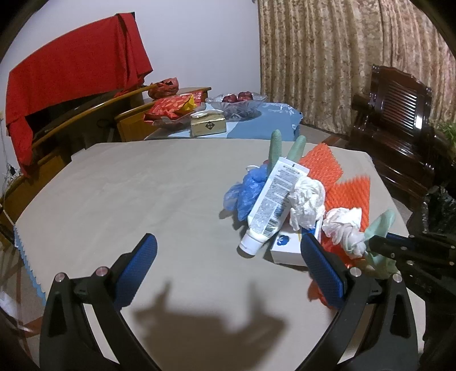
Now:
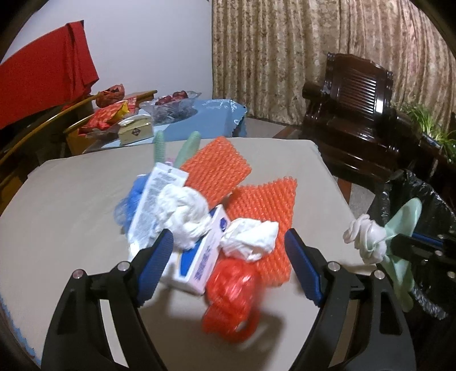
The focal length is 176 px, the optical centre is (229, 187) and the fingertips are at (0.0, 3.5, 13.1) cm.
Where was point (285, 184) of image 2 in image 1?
[363, 182]
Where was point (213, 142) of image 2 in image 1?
[317, 147]
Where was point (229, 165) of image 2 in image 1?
[330, 167]
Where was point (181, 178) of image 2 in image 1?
[304, 172]
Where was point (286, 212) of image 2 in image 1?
[365, 204]
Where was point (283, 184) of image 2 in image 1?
[361, 182]
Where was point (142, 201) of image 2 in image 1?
[266, 188]
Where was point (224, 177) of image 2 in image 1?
[327, 175]
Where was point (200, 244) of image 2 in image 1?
[316, 226]
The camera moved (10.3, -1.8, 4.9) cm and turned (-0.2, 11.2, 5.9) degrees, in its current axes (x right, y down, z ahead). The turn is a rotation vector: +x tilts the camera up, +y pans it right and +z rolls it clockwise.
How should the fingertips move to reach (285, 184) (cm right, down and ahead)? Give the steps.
Same point in image 1: (363, 182)
Lens distortion: too large to triangulate
Depth by eye ~ 22.9 cm
Right of the camera ~ 7.5 cm
Down from the camera ~ -0.4 cm
Offset = (right, down, depth) - fingertips = (7.5, -0.4, 22.9) - (0.0, 3.5, 13.1) = (7.5, -3.9, 9.8) cm
Between the fingers? no
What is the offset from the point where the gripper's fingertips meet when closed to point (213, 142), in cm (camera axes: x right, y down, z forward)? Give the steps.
Same point in image 1: (317, 147)
Lens distortion: too large to triangulate
Depth by eye ~ 22.1 cm
Right of the camera ~ -2.2 cm
Down from the camera ~ -5.8 cm
Offset = (right, down, depth) - fingertips = (-2.2, -5.8, 22.1) - (0.0, 3.5, 13.1) = (-2.2, -9.3, 9.0) cm
Between the fingers? no
